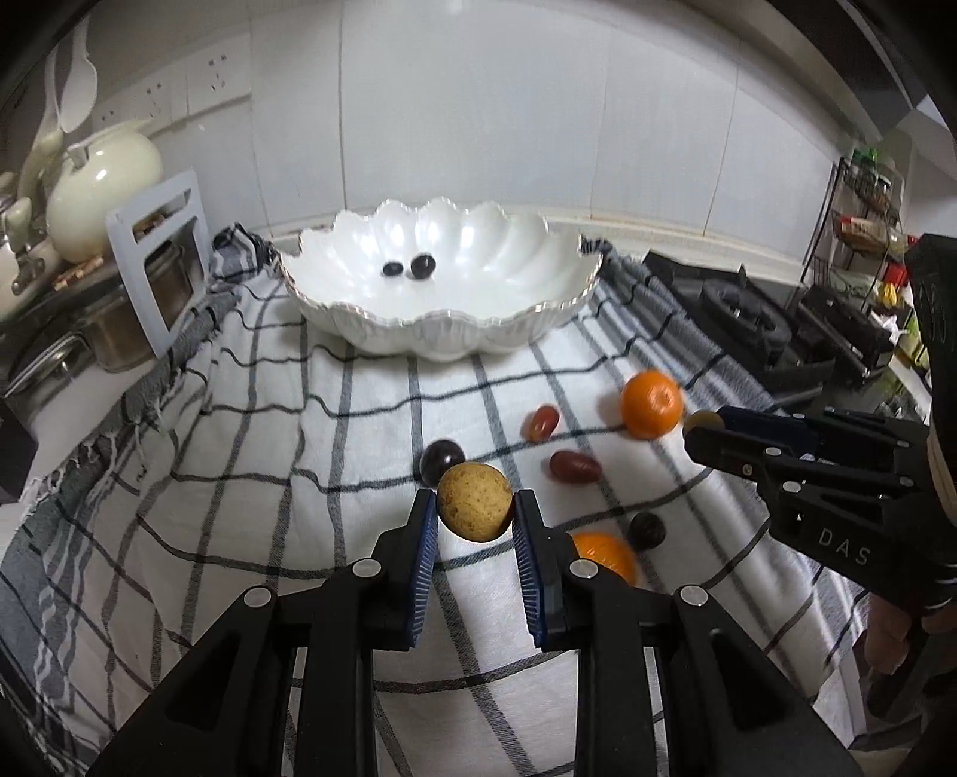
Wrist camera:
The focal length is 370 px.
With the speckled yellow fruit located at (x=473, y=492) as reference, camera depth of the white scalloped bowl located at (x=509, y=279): farther.
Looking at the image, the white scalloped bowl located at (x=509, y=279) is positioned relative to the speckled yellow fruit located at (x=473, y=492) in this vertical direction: up.
